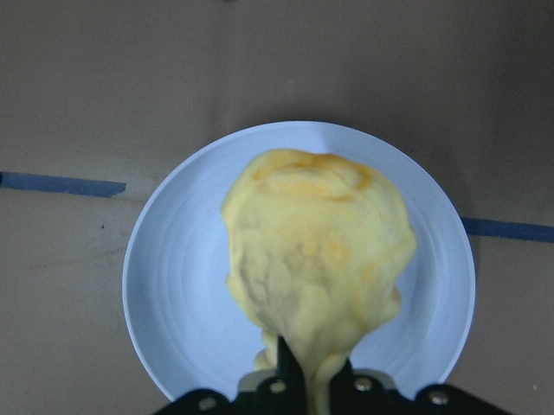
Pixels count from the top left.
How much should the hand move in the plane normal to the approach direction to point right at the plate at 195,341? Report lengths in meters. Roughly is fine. 0.06 meters left; 0.04 meters down
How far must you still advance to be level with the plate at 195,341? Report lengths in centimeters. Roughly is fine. Around 9 centimeters
